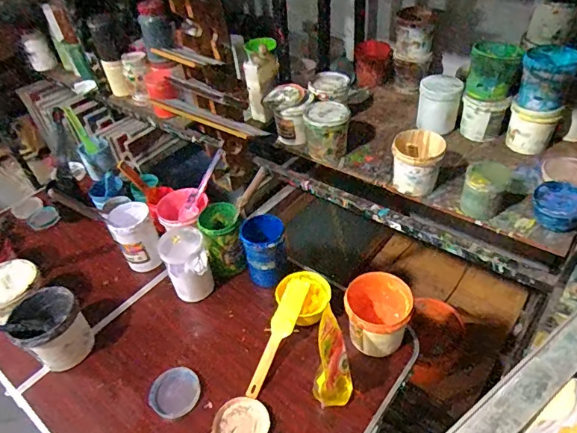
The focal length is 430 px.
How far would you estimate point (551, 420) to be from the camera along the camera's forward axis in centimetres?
41.3

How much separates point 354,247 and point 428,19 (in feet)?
2.62

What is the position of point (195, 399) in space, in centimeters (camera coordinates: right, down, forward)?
(-17.6, 34.6, 81.7)

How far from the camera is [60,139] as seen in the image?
1.99 metres

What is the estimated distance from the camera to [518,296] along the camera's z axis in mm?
1487

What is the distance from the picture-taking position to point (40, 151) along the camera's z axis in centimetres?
221.4

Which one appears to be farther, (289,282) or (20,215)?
(20,215)

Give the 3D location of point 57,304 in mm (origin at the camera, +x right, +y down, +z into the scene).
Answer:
(-479, 184, 902)

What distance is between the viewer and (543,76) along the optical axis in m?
1.00

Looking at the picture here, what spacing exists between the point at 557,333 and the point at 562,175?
25.46 inches

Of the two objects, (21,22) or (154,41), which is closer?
(154,41)

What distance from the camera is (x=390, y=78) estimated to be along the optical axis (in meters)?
1.44

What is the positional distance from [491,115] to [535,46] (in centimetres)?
18.7

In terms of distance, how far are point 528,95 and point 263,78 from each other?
2.314 feet

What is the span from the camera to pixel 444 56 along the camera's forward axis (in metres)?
1.41

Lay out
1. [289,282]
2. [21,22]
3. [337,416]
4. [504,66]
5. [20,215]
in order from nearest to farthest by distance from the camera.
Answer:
1. [337,416]
2. [289,282]
3. [504,66]
4. [20,215]
5. [21,22]

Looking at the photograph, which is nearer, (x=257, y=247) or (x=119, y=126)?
(x=257, y=247)

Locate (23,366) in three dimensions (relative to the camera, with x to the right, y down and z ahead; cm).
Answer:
(-53.2, 30.1, 87.5)

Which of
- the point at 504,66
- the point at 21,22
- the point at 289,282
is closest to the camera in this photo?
the point at 289,282

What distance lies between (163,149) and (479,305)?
130.5 centimetres

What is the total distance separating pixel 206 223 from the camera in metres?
1.02

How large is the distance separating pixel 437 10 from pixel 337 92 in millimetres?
398

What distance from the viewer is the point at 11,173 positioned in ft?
7.87
